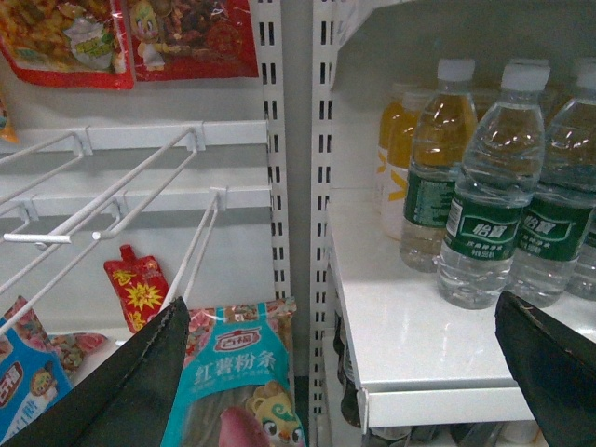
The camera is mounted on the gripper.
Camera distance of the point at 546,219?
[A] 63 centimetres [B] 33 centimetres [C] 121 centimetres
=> B
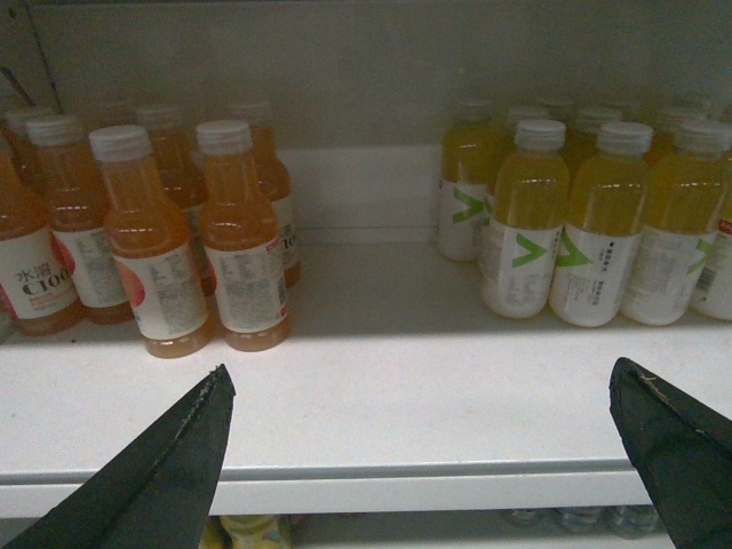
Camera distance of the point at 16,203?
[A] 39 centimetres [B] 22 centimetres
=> A
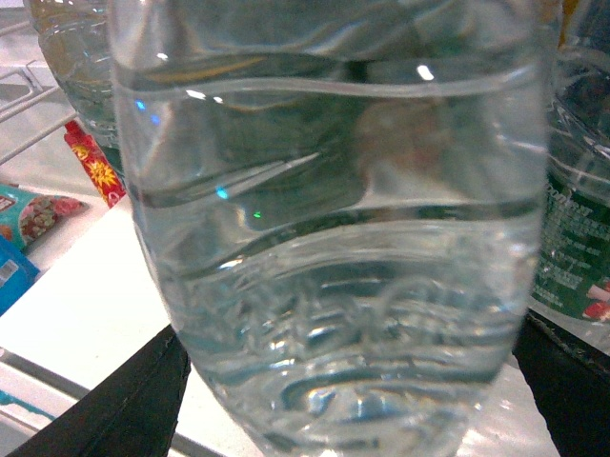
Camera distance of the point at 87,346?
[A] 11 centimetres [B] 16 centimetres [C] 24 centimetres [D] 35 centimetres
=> C
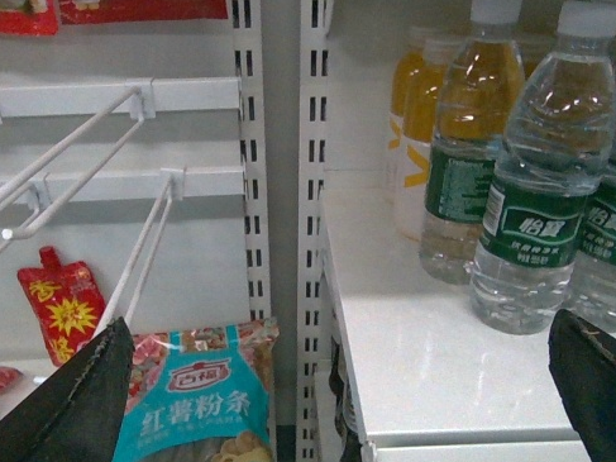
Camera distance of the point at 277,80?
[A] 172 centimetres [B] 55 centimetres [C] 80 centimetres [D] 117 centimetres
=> B
